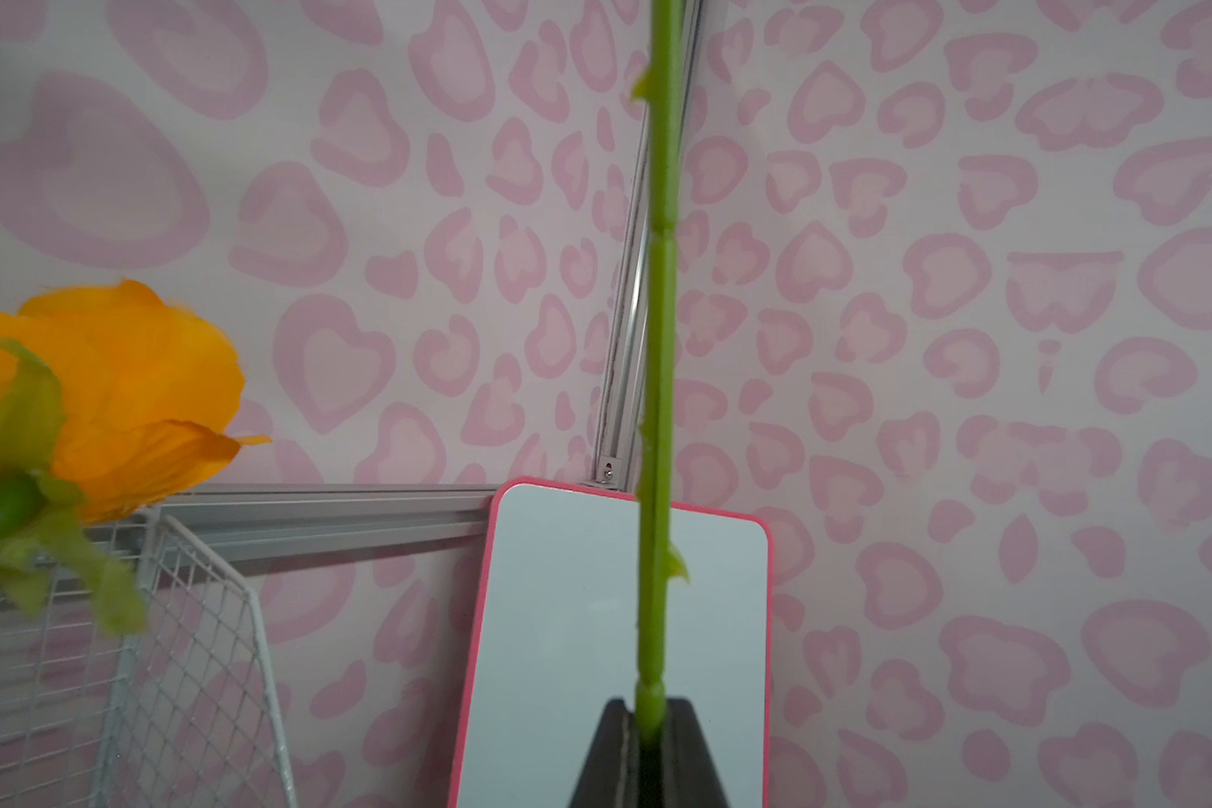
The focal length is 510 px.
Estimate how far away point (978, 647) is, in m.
0.432
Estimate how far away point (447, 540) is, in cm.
40.7
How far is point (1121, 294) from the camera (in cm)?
40.3
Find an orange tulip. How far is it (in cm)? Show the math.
Position in the image: (144, 368)
Edge pixels: (72, 289), (118, 518)
Span in the image = √((118 − 72)² + (518 − 289)²) = 234 px
Actual span ≈ 5.9 cm
Distance from the camera = focal length × actual span / span in the image = 510 × 5.9 / 234 = 12.9 cm
